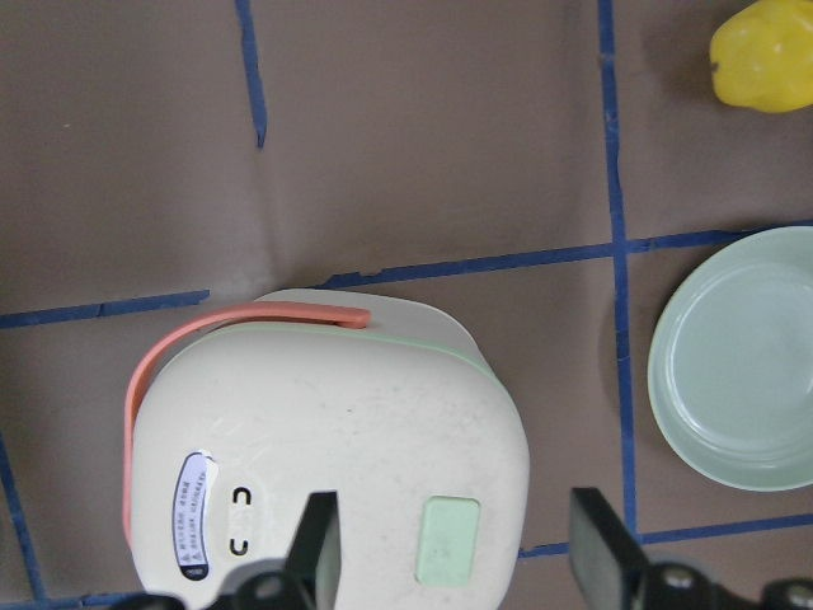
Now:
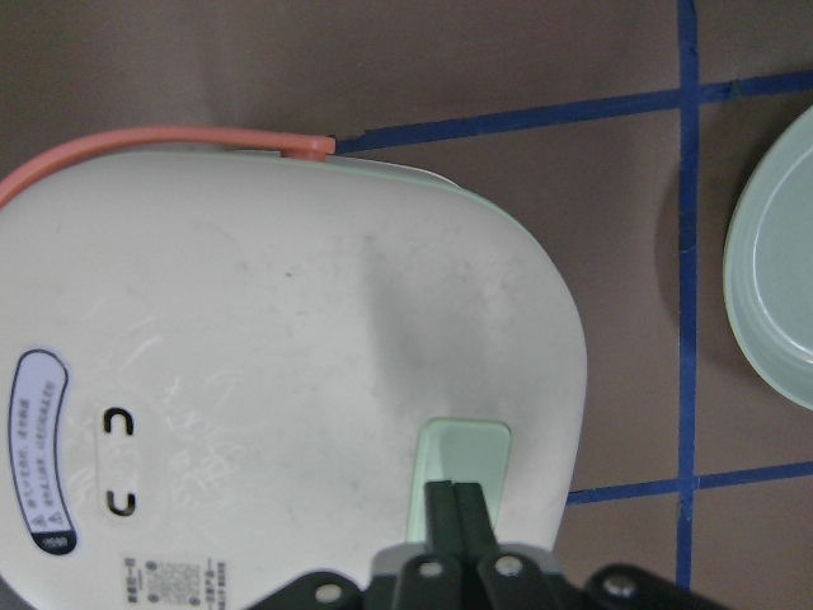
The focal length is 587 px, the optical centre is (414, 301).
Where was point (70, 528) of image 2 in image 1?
[205, 562]
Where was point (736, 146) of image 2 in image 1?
[655, 284]
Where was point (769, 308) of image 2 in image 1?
[685, 403]
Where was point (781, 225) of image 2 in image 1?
[691, 342]
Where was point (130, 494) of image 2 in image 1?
[244, 541]
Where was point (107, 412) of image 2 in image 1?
[235, 490]
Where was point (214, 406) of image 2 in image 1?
[300, 487]
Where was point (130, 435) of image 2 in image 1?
[248, 504]
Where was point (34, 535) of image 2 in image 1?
[182, 567]
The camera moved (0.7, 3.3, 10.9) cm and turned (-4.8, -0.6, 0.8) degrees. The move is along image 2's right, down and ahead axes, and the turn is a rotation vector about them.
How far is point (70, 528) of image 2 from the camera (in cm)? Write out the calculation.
Same point in image 1: (205, 562)
Lens distortion: small
With the camera's turn undone = (205, 562) rotated by (4.8, 0.6, -0.8) degrees = (222, 507)
Parallax in x = 222 − 70 = 152 px
Pixels from centre = 222 − 414 = -192 px
Depth = (focal length × move right − pixels from centre × move ahead) / parallax = (587 × 0.7 − (-192) × 10.9) / 152 = (410.9 − (-2092.8)) / 152 = 2503.7 / 152 = 16.5 cm
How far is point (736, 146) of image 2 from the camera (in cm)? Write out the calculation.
Same point in image 1: (655, 284)
Lens distortion: small
With the camera's turn undone = (655, 284) rotated by (4.8, 0.6, -0.8) degrees = (663, 231)
Parallax in y = 231 − 146 = 85 px
Pixels from centre = 231 − 301 = -70 px
Depth = (focal length × move down − pixels from centre × move ahead) / parallax = (587 × 3.3 − (-70) × 10.9) / 85 = (1937.1 − (-763)) / 85 = 2700.1 / 85 = 31.8 cm
